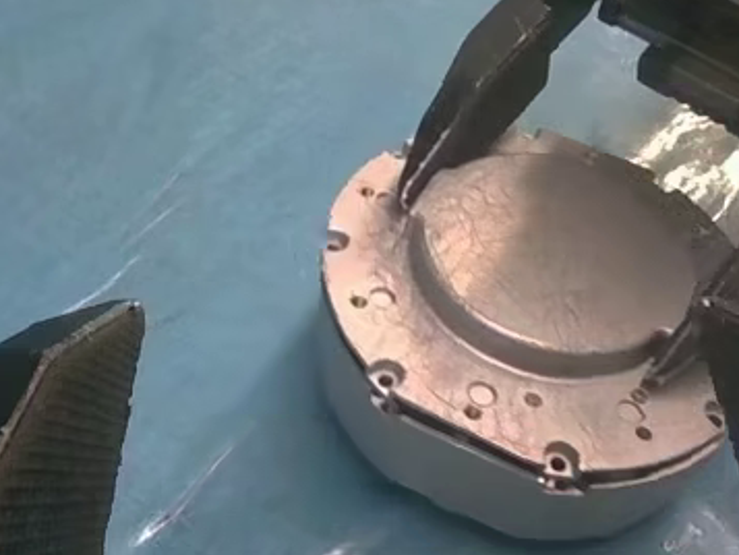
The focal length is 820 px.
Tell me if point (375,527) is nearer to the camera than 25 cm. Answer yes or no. yes
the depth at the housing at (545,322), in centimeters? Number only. 15.8
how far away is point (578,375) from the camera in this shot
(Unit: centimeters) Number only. 15.7
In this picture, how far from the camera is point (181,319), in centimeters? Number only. 20.7
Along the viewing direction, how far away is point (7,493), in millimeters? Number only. 66
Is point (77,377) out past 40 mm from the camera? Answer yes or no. yes
